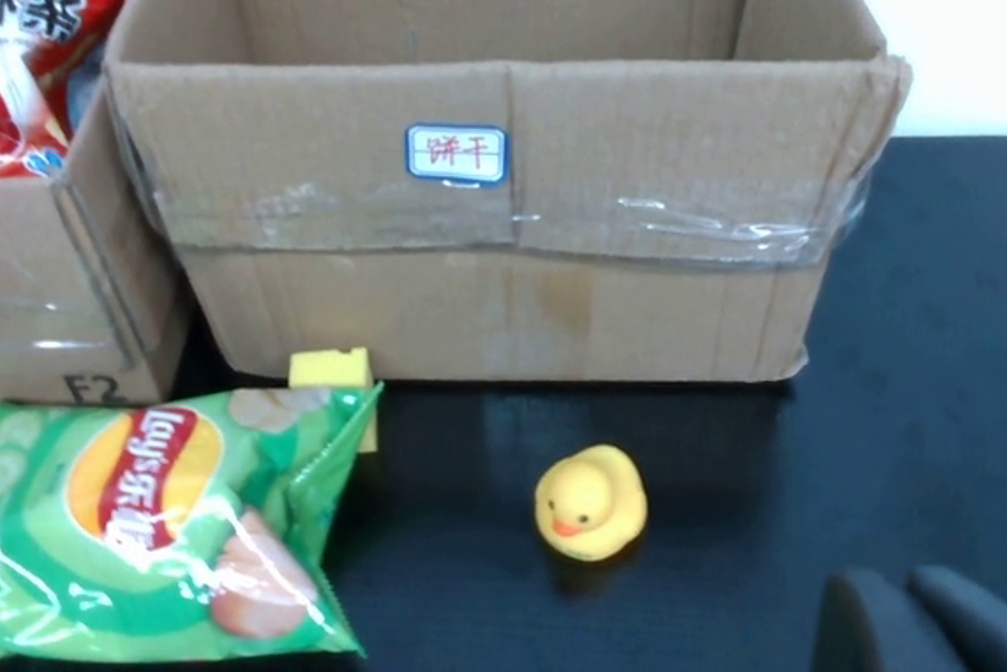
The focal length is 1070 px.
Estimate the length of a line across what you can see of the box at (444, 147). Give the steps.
Actual size ≈ 28.1 cm
Edges: (134, 147), (882, 147)
Apparent size = 882 − 134 = 748 px
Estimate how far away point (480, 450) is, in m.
0.504
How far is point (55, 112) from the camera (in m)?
0.529
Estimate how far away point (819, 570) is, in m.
0.455
